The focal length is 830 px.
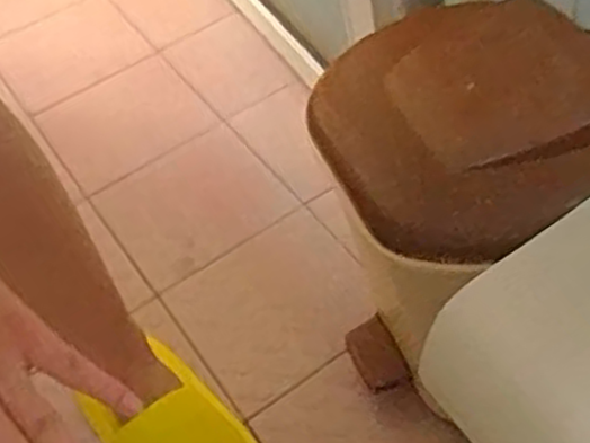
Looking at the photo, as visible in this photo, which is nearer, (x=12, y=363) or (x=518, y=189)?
(x=12, y=363)

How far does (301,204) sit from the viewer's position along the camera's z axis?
1.054m

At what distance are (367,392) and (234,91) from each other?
55.1 centimetres

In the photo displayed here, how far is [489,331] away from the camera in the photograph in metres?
0.489

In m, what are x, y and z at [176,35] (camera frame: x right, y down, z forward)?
(-0.182, -0.294, 1.350)

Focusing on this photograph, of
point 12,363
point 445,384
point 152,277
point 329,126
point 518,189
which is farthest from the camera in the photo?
point 152,277

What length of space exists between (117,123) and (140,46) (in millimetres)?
175

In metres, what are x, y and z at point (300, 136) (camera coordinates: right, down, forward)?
(0.010, -0.113, 1.116)

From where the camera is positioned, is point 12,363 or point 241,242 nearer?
point 12,363

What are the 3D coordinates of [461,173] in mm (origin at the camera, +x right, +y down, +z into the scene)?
(122, -35, 596)

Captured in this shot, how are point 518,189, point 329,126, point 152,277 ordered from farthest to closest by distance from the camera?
point 152,277 → point 329,126 → point 518,189

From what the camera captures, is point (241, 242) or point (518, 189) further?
point (241, 242)

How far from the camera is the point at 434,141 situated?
0.616 m

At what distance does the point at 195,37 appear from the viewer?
132.5 cm

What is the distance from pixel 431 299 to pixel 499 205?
269 mm

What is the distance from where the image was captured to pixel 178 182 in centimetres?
113.3

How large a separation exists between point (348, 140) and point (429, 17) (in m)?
0.168

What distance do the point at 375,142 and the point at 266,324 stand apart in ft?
1.203

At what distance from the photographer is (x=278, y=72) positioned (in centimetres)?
122.4

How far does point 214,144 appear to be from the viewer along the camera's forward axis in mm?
1159

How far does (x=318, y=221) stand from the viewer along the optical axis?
1.021 m

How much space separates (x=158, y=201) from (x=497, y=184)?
0.618 metres

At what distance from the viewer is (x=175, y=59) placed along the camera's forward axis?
130.4 centimetres
